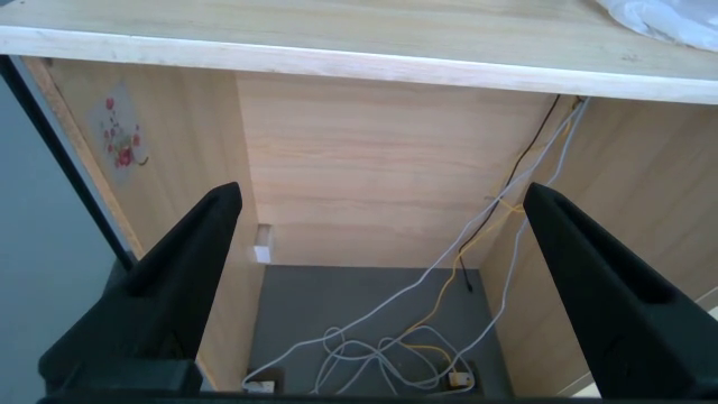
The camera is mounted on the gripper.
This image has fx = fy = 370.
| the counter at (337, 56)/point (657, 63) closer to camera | the counter at (337, 56) |
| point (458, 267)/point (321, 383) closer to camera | point (321, 383) |
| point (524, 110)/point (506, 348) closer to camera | point (524, 110) |
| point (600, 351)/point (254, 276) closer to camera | point (600, 351) |
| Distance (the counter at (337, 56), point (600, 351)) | 8 in |
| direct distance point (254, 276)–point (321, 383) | 13 in |
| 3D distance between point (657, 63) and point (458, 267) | 42 in |
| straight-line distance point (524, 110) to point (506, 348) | 27 in |
